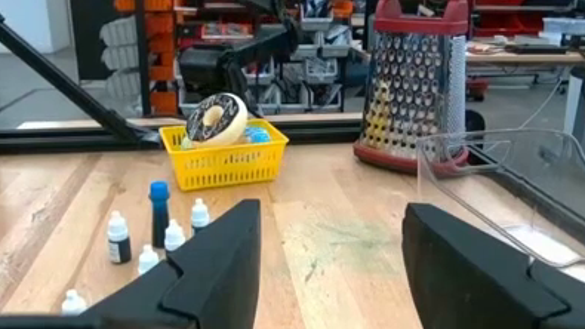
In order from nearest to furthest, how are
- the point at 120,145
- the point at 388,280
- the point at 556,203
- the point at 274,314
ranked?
the point at 274,314
the point at 388,280
the point at 556,203
the point at 120,145

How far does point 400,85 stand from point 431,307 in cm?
57.7

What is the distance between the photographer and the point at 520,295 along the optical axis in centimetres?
6.5

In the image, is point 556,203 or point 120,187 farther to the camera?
point 120,187

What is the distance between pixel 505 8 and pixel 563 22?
0.64 metres

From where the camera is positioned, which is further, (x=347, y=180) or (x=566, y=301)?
(x=347, y=180)

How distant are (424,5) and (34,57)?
54.9 centimetres

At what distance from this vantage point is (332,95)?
2374mm

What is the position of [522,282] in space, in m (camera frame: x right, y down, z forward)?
(0.032, 0.016, 0.068)

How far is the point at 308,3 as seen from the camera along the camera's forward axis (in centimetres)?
218.7

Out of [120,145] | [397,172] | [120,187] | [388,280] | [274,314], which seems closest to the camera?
[274,314]

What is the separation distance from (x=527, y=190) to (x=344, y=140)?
11.96 inches

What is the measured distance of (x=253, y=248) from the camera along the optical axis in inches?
3.60

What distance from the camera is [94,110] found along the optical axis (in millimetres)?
709

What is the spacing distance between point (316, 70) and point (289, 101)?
209 mm

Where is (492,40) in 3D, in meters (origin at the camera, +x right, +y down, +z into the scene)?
(1.095, -0.680, 2.605)

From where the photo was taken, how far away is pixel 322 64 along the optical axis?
90.23 inches

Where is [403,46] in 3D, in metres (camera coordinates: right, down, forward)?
(0.146, -0.155, 0.624)

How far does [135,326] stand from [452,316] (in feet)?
0.19

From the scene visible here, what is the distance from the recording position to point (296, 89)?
7.768 feet

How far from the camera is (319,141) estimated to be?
790 mm

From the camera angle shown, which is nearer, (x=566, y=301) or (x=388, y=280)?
(x=566, y=301)

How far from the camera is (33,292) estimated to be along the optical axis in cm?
40.2
